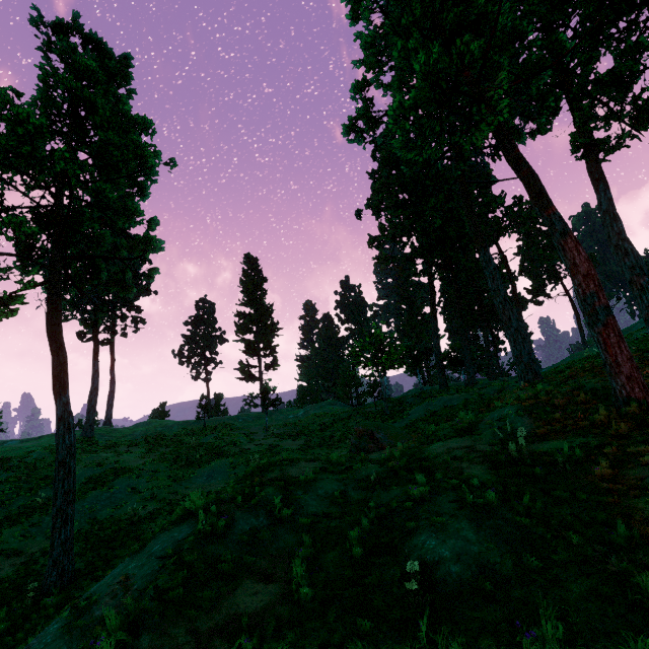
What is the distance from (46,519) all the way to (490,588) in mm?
21235

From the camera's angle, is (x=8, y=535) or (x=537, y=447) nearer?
(x=537, y=447)

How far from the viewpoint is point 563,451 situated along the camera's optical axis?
7.00 m

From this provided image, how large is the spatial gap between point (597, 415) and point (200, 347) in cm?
5338

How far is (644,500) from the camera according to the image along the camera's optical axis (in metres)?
5.20

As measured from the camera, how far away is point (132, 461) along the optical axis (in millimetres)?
23688

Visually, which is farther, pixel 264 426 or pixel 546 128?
pixel 264 426

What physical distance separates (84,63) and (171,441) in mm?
28740

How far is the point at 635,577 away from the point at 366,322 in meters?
59.2

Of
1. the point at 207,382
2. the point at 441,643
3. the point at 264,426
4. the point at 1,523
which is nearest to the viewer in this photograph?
the point at 441,643

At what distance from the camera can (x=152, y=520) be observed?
14219mm

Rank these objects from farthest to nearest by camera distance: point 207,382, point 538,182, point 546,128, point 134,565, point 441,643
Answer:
point 207,382
point 546,128
point 538,182
point 134,565
point 441,643

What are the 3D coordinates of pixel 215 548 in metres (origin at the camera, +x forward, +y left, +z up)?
(6.86, 2.30, -4.73)

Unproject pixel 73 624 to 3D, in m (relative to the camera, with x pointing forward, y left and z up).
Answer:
(6.18, 4.78, -5.71)

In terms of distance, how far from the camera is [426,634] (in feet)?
13.3

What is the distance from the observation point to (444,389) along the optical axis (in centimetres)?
2903

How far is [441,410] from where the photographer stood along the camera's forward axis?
68.9 feet

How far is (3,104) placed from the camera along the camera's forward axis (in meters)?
11.1

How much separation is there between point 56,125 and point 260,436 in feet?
83.5

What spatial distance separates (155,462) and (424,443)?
1796 centimetres

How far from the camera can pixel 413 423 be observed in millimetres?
20203

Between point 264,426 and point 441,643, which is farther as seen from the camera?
point 264,426

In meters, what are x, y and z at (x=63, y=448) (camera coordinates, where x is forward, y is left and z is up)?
(10.76, 8.66, -4.12)
